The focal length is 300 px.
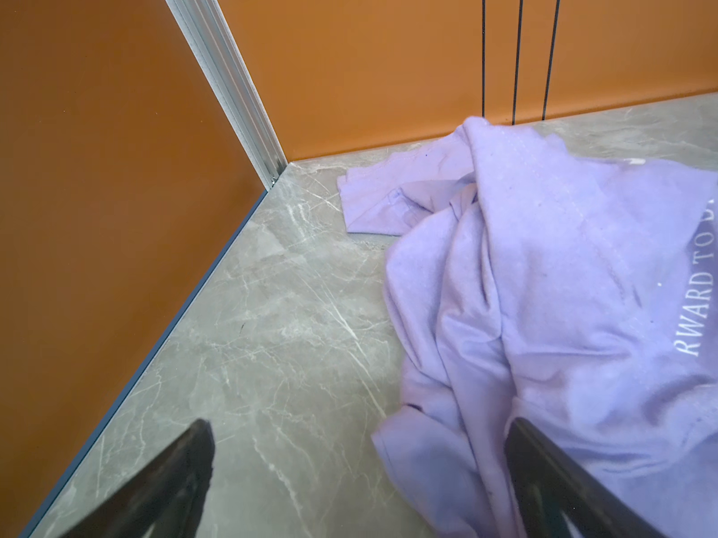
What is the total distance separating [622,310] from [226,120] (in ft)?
1.63

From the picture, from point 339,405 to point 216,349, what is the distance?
0.13 metres

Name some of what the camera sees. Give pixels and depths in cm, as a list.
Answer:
- fabric (595,303): 13.8 cm

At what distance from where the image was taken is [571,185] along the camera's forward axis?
0.490 feet

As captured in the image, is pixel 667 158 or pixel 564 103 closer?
pixel 667 158

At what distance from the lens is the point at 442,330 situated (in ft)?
0.56

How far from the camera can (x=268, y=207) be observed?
1.311 feet

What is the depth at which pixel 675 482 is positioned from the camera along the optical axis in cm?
12.3

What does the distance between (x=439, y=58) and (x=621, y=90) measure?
0.22 metres

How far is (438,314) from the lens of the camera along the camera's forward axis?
0.18 metres

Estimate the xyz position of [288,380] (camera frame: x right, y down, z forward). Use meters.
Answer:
(-0.051, 0.075, 0.220)

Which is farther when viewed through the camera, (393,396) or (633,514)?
(393,396)

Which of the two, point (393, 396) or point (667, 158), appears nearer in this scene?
point (393, 396)

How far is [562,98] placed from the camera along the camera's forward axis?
0.37 m

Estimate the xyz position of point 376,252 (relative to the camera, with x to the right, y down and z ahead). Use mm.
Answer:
(16, -15, 285)

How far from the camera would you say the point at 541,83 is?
1.192 ft

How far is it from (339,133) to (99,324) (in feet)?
1.24

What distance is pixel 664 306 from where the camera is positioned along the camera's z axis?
0.531ft
